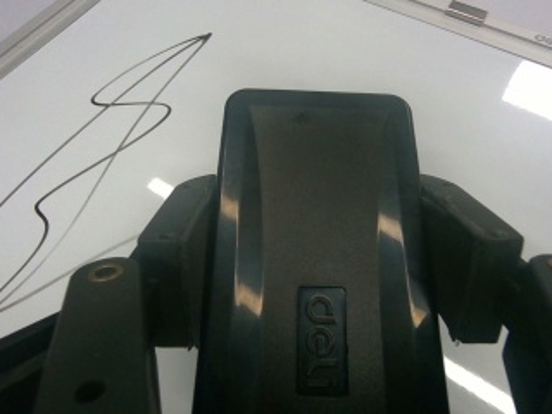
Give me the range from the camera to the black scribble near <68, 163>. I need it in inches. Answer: 6.3 inches
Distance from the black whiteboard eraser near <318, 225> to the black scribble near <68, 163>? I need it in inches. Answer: 5.1 inches
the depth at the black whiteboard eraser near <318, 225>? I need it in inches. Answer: 3.0 inches
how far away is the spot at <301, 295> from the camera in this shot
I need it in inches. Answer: 2.8 inches
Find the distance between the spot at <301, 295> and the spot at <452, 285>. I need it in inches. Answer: 1.2 inches
